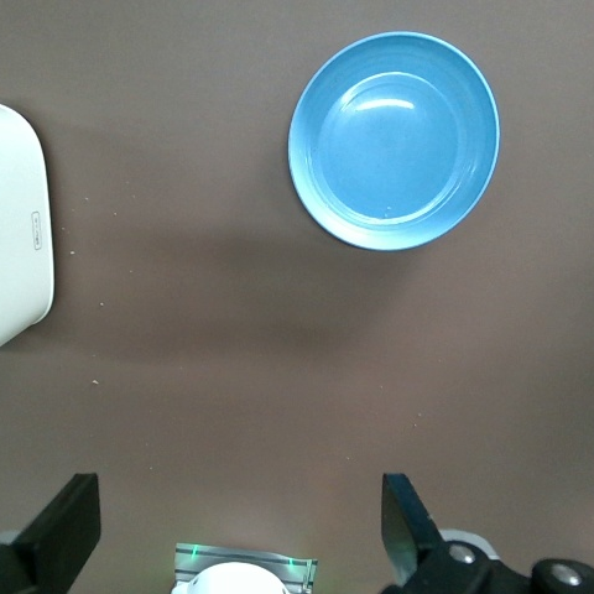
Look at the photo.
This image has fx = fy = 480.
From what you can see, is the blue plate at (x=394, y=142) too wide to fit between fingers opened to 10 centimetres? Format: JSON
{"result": true}

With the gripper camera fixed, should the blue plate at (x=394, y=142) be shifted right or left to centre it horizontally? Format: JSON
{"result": "left"}

